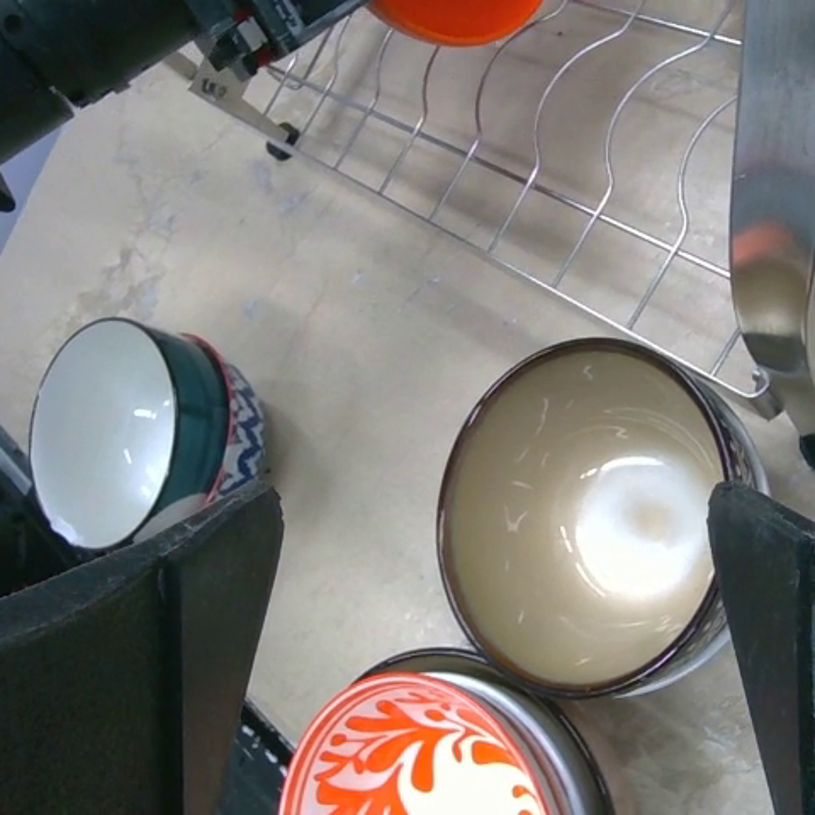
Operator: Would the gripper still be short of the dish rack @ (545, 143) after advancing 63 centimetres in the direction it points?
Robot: No.
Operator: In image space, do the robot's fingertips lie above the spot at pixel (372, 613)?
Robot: Yes.
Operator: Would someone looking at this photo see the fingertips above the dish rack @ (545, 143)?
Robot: No.
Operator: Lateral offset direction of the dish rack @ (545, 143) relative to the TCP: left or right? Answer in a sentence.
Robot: To bring the tool in line with the dish rack @ (545, 143), nudge it right.
